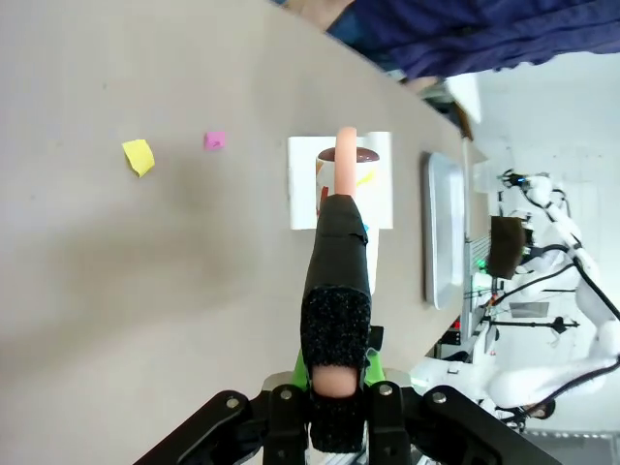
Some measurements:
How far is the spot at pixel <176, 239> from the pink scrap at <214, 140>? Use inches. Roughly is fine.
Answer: 4
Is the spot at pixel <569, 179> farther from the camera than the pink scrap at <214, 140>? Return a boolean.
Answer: true
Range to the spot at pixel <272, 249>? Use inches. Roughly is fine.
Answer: 14
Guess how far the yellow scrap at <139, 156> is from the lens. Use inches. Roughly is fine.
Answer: 9
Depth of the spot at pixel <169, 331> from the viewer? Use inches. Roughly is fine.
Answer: 10
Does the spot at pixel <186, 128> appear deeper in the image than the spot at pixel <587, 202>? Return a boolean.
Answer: false
